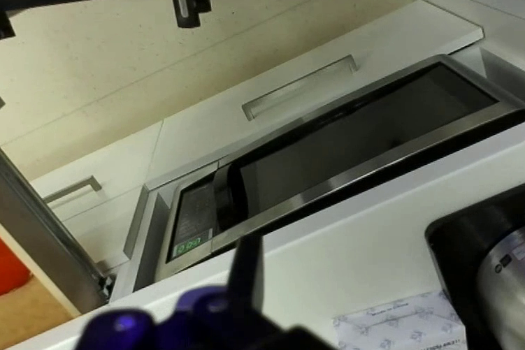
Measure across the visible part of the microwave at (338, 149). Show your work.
Actual size ≈ 54.9 cm
Edges: (165, 225), (492, 83)
Apparent size = √((492 - 165)² + (225 - 83)²) = 357 px
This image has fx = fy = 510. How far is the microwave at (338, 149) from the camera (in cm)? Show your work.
Depth = focal length × actual size / apparent size = 510 × 54.9 / 357 = 78.4 cm
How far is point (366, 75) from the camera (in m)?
0.97
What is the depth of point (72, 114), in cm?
138.2
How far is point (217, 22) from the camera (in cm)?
131.7
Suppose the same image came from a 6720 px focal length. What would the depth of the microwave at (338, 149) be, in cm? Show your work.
Depth = focal length × actual size / apparent size = 6720 × 54.9 / 357 = 1033.4 cm
